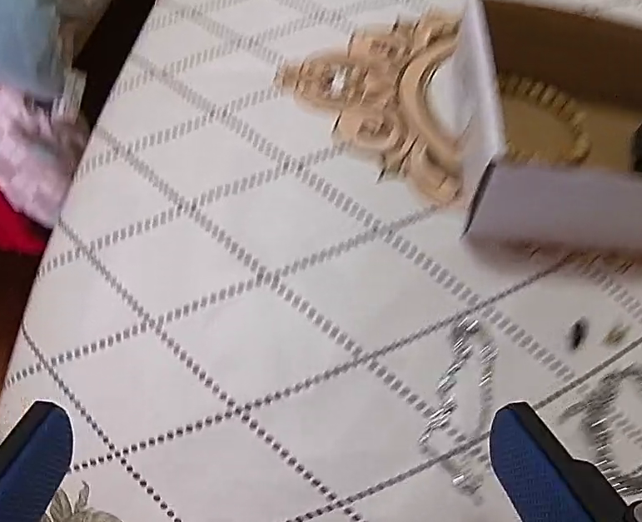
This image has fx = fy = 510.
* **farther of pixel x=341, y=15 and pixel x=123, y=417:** pixel x=341, y=15
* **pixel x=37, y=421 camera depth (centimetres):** 9.0
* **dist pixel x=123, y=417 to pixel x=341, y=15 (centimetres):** 30.0
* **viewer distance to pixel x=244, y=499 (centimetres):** 21.0
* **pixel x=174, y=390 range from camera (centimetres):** 23.2
